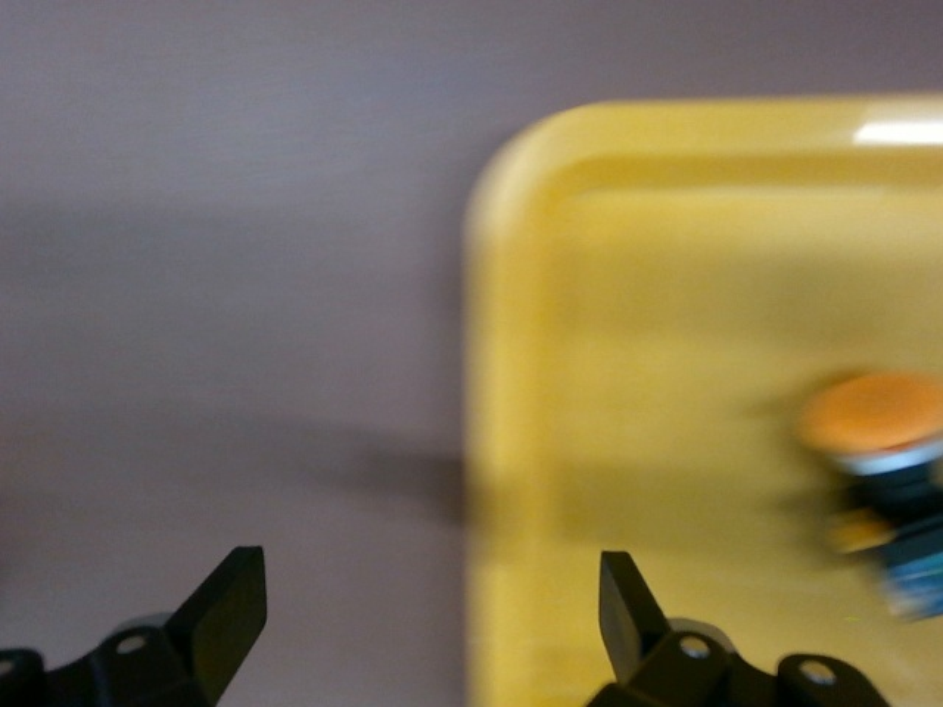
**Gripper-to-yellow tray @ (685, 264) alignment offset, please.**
8.5 centimeters to the right; 8.7 centimeters up

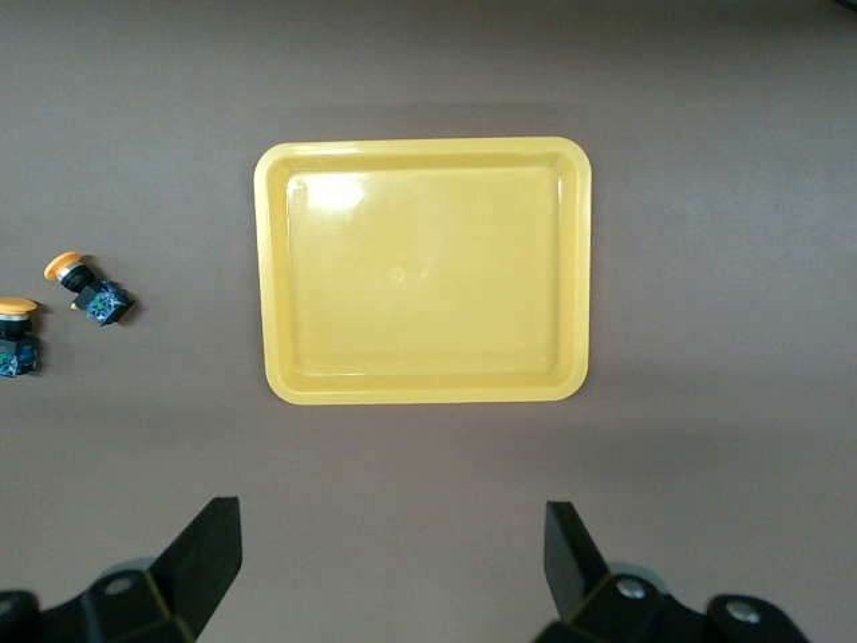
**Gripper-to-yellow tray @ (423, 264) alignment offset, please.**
0.6 centimeters to the right; 7.7 centimeters up

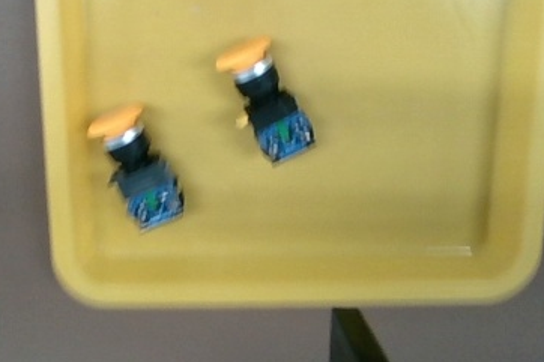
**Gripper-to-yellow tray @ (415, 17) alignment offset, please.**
15.6 centimeters to the right; 9.5 centimeters up

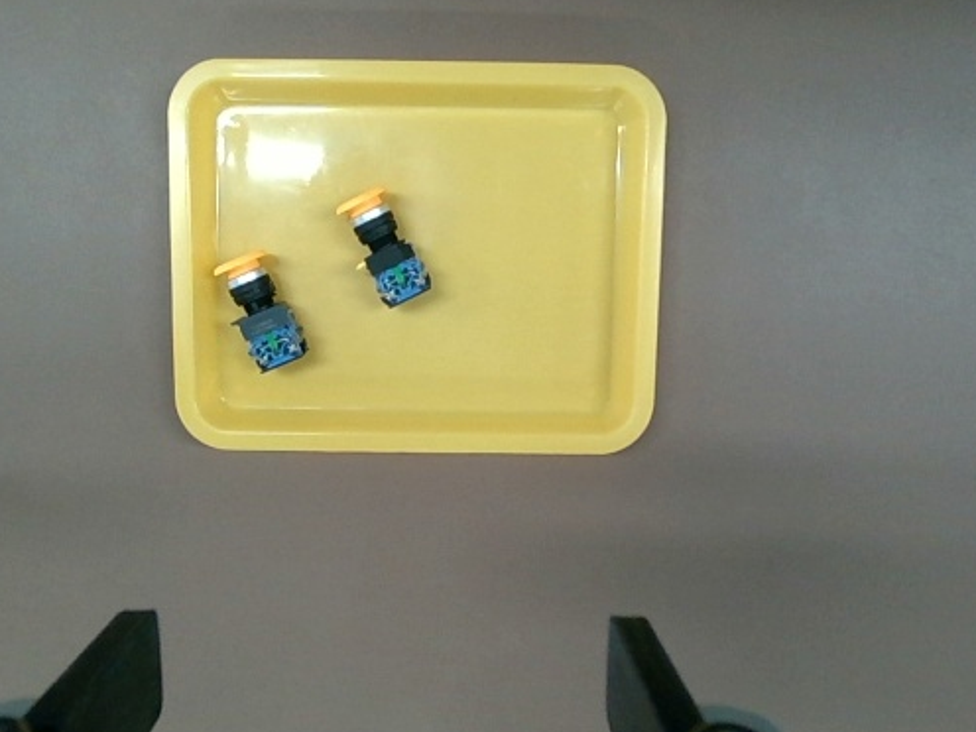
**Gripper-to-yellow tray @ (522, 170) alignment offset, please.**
7.2 centimeters to the right; 14.6 centimeters up

